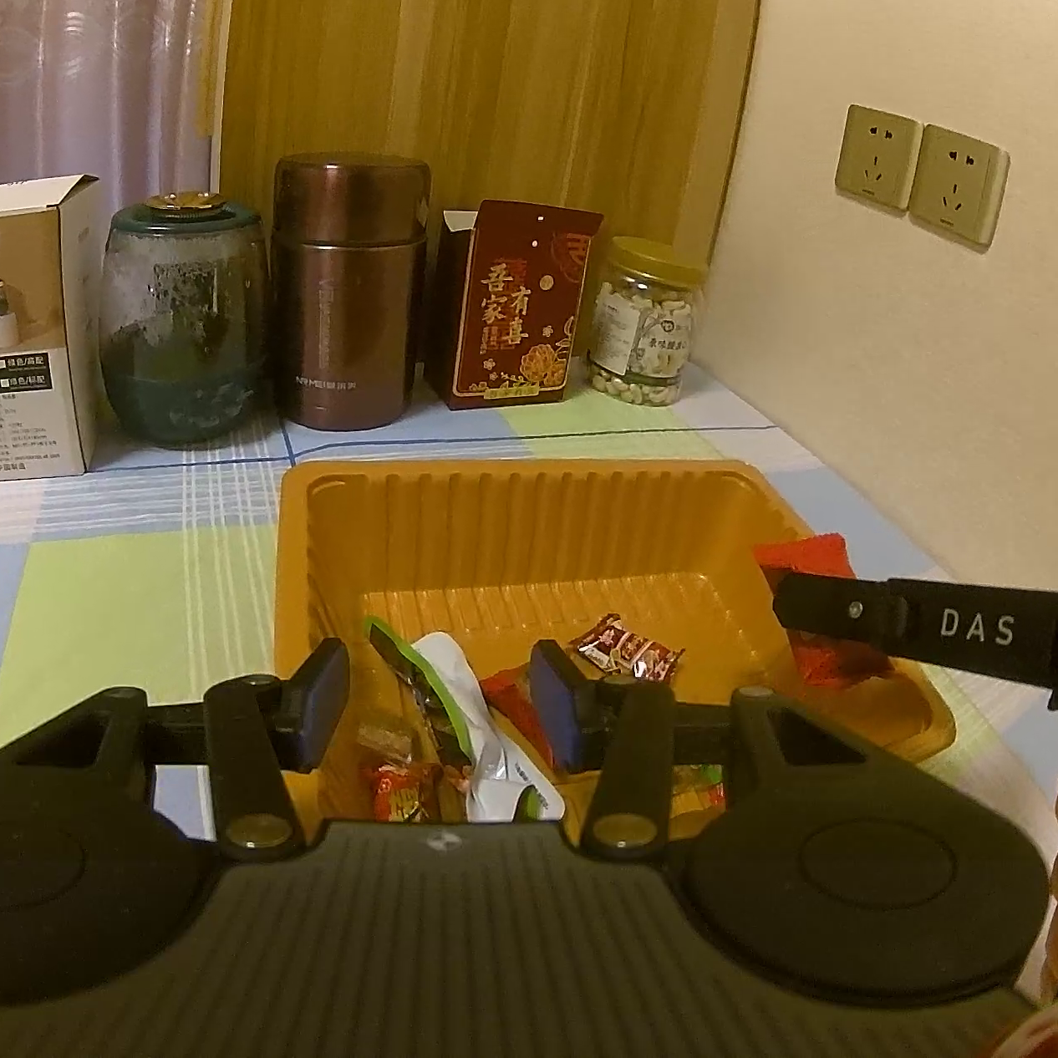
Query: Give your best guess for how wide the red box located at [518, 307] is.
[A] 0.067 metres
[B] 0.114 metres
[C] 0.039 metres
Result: [B]
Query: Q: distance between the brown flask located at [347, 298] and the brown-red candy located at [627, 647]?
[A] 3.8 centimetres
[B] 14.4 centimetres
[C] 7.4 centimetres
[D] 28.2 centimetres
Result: [D]
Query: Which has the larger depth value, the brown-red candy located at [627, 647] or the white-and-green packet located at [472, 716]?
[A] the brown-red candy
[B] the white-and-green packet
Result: [A]
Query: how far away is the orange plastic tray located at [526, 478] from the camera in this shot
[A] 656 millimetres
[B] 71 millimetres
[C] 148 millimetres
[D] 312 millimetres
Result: [D]
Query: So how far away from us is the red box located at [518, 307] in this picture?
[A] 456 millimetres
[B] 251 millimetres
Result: [A]
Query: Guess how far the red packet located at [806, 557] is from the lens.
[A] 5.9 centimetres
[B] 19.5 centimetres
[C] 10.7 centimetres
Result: [B]
